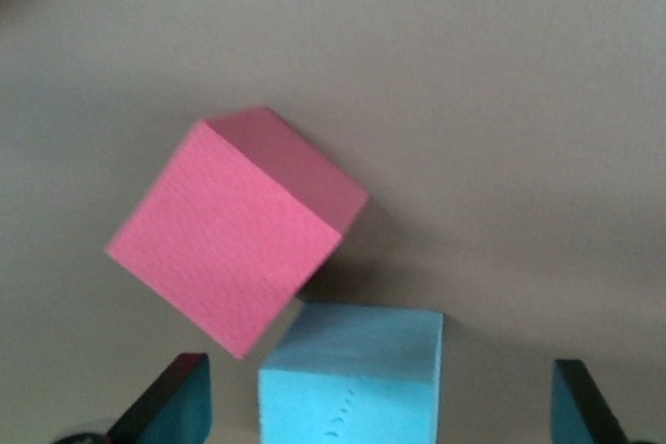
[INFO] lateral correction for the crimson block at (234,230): left
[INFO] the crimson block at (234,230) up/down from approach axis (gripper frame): up: 4 centimetres
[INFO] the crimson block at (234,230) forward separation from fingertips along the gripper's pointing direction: 3 centimetres
